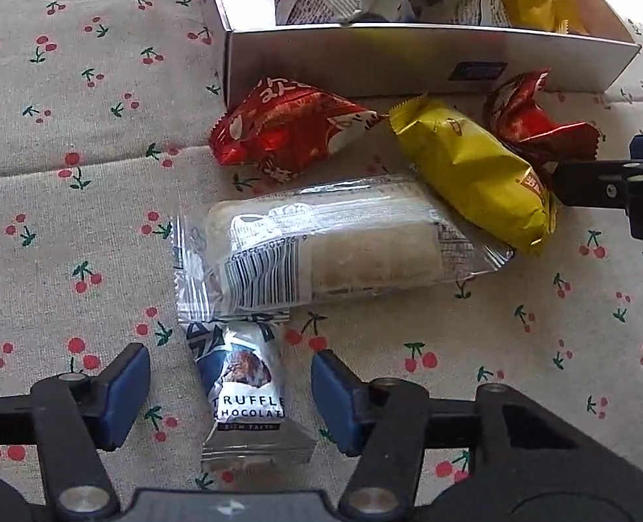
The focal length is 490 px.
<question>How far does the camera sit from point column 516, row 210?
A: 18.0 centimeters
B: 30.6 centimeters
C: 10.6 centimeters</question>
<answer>A</answer>
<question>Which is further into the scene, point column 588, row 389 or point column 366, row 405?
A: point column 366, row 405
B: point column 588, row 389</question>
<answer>B</answer>
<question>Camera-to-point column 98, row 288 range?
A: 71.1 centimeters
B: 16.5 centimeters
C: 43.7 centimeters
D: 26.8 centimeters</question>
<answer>B</answer>
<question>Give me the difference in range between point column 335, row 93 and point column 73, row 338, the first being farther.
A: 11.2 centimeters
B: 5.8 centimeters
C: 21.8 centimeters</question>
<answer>B</answer>
